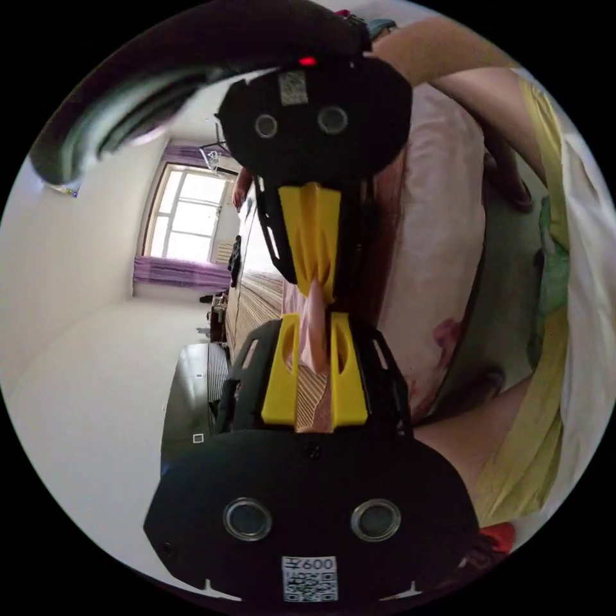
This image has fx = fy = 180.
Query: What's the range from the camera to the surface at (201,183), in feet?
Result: Roughly 12.4 ft
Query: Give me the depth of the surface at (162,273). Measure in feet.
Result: Roughly 12.9 ft
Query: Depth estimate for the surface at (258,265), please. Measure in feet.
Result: Roughly 3.4 ft
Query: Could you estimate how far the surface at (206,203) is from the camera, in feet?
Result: Roughly 13.4 ft
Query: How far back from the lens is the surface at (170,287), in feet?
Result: Roughly 13.6 ft
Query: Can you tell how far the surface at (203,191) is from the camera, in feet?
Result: Roughly 12.8 ft
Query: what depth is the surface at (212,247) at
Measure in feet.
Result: Roughly 14.7 ft
